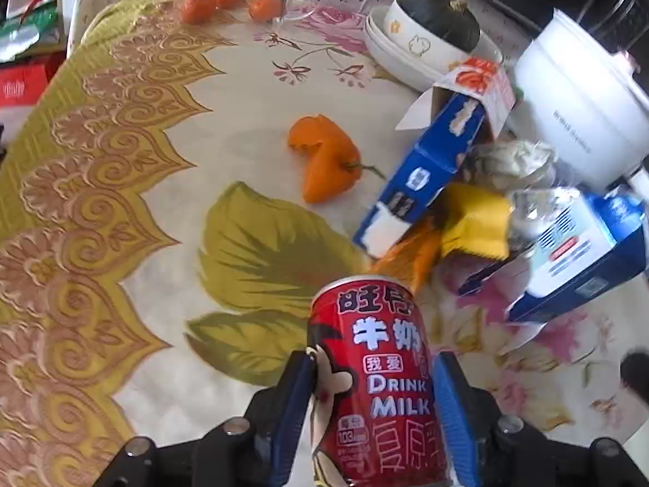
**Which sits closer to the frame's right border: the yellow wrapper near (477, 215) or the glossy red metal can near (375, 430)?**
The yellow wrapper.

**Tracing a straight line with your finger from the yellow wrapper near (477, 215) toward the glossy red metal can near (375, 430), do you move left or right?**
Left.

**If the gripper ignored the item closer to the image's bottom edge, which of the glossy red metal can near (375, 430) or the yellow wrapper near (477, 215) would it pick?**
The yellow wrapper.

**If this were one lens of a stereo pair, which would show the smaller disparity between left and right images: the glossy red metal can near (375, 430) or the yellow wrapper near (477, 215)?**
The yellow wrapper.

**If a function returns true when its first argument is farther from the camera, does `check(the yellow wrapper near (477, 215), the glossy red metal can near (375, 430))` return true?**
Yes.

